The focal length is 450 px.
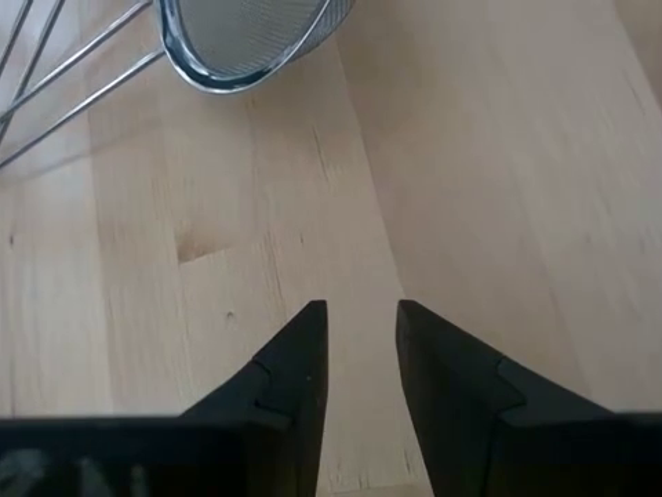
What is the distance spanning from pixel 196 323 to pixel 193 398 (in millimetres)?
29

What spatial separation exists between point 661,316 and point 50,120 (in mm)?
288

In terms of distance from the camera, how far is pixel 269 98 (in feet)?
0.620

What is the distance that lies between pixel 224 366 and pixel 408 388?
0.098 metres

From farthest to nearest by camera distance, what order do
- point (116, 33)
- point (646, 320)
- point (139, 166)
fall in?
point (116, 33), point (139, 166), point (646, 320)

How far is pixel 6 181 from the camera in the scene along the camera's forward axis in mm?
248

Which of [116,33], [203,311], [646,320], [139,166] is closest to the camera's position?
[646,320]

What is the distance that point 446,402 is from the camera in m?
0.077

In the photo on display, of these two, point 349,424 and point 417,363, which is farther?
point 349,424

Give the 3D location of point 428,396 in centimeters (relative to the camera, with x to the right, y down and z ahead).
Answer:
(1.8, 2.8, 8.5)

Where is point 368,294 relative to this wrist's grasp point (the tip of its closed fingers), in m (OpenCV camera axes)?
(0.004, -0.002, 0.048)

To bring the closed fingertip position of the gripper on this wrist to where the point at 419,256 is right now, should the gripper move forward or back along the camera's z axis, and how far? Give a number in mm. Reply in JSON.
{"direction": "forward", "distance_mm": 44}

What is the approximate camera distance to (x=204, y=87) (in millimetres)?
169

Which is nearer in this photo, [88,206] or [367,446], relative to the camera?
[367,446]

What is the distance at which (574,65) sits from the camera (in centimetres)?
14.5

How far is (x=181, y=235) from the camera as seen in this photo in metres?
0.194

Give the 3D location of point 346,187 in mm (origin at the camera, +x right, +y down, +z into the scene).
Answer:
(6, -23, 168)

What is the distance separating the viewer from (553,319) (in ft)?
0.442

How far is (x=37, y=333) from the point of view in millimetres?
218

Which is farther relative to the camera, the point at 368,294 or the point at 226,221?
the point at 226,221

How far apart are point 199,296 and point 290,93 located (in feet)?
0.303

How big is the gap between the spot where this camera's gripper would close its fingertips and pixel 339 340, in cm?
5.2

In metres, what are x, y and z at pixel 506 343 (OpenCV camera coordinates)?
(0.054, 0.029, 0.139)

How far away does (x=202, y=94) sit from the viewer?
0.667 ft

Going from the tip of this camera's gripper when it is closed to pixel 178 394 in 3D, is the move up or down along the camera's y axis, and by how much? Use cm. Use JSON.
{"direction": "down", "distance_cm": 4.1}

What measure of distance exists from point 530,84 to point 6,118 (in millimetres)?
278

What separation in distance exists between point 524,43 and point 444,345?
12.2 centimetres
